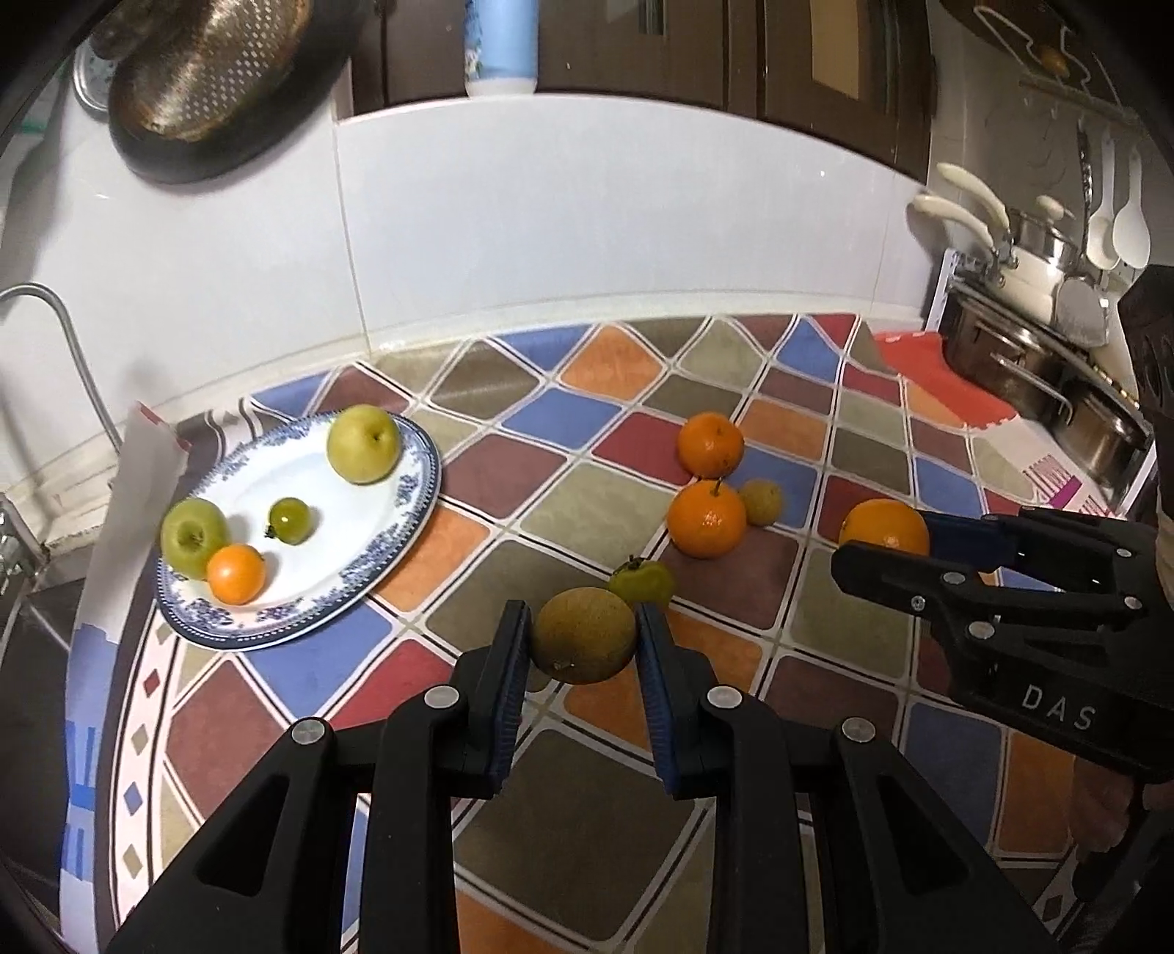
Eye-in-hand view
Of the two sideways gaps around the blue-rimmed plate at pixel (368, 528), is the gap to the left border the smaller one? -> yes
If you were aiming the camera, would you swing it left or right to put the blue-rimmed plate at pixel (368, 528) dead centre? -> left
